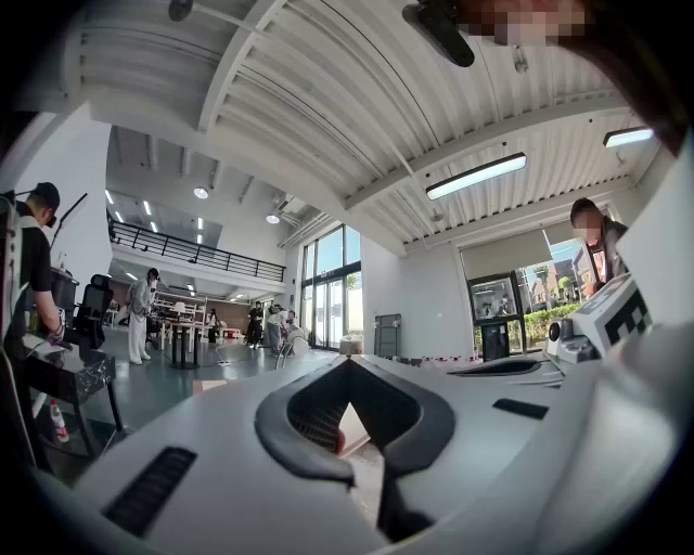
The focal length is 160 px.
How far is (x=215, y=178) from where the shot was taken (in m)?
4.76

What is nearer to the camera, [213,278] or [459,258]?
[459,258]

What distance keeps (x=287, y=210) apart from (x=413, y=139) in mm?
5562

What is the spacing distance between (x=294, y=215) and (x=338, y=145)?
5.65 metres

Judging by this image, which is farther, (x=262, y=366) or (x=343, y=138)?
(x=262, y=366)

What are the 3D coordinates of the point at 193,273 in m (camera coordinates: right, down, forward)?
(-5.489, -0.025, 4.616)

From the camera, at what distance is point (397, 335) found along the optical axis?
3.35 m

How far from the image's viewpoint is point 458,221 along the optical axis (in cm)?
275.1

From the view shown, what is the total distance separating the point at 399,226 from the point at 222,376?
4.06 metres

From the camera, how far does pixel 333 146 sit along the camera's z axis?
4.905 feet

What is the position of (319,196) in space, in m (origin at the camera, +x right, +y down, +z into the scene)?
(-0.339, -0.975, 1.921)

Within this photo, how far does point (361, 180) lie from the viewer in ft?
6.43

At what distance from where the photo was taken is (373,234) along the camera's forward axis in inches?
110.89

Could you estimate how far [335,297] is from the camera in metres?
5.61

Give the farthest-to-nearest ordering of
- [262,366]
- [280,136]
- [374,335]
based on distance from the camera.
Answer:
[374,335] > [262,366] > [280,136]

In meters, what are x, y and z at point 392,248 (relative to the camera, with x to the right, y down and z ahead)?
(0.967, -0.546, 3.378)

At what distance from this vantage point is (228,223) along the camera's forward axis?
590.0 centimetres

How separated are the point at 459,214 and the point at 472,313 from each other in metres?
1.92

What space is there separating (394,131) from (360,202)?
95.6 cm

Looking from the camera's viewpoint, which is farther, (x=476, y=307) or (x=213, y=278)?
(x=213, y=278)

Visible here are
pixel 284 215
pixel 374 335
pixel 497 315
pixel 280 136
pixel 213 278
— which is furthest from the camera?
pixel 284 215

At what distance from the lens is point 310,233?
6.61 m

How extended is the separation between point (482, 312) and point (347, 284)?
3802mm
